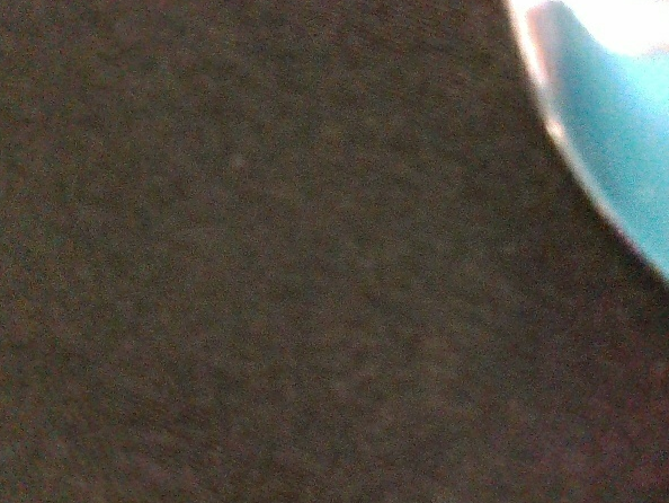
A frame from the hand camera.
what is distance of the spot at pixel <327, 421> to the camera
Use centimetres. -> 4.8
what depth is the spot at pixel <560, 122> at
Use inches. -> 1.8
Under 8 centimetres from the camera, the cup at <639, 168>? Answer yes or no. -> yes
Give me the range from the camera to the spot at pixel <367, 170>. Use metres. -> 0.048
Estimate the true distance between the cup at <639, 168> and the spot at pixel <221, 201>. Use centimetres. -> 2.8
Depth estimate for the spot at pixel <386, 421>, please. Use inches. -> 1.9
